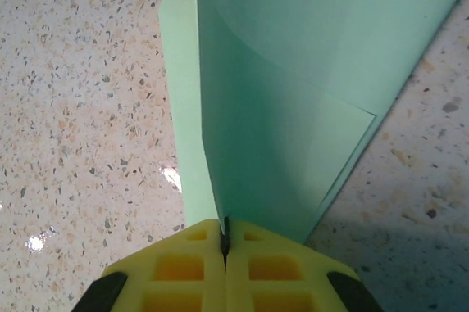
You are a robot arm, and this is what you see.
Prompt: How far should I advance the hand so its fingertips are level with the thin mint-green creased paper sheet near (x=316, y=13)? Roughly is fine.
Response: 4 cm

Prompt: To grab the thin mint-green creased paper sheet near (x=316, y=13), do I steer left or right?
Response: right

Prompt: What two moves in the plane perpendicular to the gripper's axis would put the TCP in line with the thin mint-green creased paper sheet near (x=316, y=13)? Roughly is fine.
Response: 3 cm right; 6 cm up

